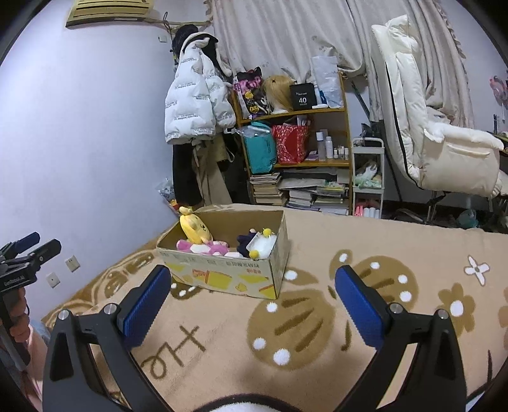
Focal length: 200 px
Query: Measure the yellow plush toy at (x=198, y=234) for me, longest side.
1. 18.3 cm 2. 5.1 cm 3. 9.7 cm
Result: 3. 9.7 cm
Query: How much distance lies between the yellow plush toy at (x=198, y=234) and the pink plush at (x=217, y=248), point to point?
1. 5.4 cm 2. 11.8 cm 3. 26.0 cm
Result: 1. 5.4 cm
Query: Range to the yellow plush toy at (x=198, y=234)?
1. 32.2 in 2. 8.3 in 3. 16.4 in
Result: 3. 16.4 in
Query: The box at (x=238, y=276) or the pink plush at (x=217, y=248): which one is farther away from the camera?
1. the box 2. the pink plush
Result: 2. the pink plush
